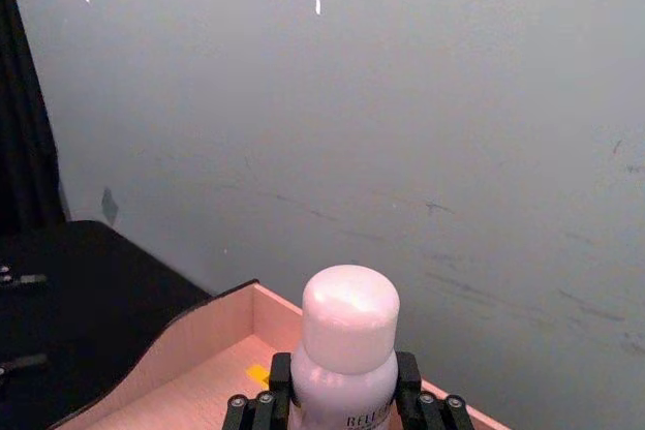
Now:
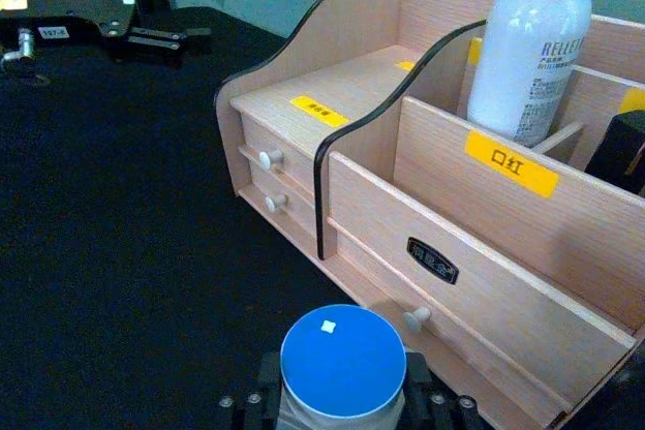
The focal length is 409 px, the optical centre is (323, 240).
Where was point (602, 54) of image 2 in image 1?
hidden
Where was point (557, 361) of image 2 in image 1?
out of view
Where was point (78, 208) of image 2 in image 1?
out of view
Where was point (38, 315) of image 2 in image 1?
out of view
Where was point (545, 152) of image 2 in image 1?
out of view
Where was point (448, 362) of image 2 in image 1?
out of view
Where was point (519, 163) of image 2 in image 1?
out of view
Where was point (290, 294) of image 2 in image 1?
out of view
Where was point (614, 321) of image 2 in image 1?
out of view
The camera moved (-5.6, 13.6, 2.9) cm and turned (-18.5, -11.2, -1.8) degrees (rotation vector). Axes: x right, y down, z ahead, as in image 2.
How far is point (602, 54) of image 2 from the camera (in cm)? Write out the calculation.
Match in image 1: hidden, so can't triangulate
Depth by eye ~ 24.5 cm
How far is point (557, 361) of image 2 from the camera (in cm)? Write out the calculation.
Match in image 1: out of view, so can't triangulate
Depth by eye ~ 16.0 cm
